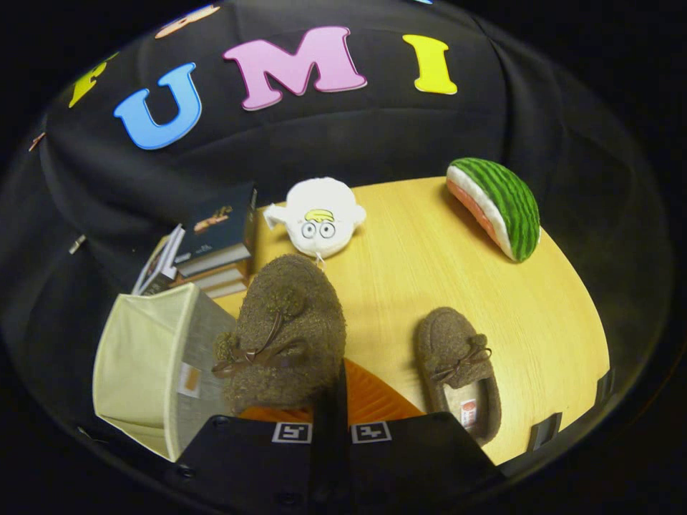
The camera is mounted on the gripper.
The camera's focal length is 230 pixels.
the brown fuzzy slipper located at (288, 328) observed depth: 12.5 centimetres
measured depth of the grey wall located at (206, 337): 22.1 centimetres
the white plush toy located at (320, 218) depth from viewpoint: 41.8 centimetres
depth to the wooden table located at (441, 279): 38.7 centimetres
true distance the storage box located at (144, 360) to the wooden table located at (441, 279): 53.8 centimetres
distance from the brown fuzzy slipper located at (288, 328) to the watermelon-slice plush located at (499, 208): 41.1 centimetres
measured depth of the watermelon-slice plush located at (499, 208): 34.7 centimetres
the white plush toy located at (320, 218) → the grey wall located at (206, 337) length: 29.3 centimetres
